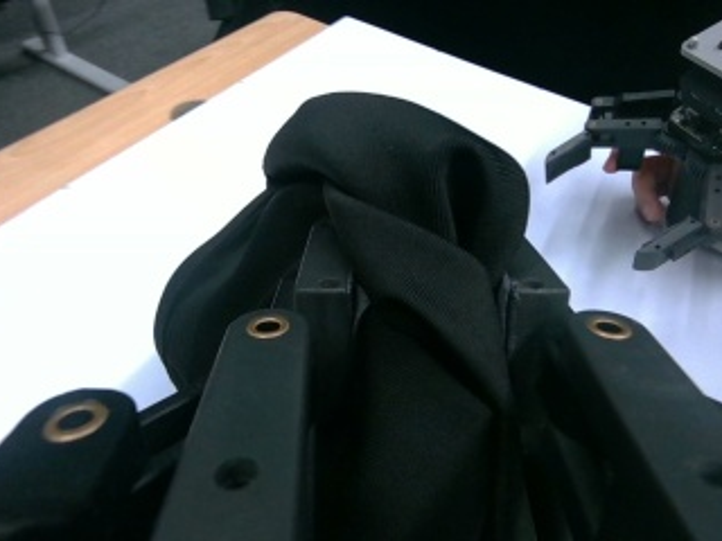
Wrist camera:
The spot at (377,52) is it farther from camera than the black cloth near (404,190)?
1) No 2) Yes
2)
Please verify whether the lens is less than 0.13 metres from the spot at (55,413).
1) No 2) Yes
2)
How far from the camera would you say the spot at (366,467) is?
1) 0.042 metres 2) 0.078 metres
2)
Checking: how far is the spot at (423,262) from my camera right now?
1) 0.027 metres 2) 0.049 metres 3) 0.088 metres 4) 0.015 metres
3)
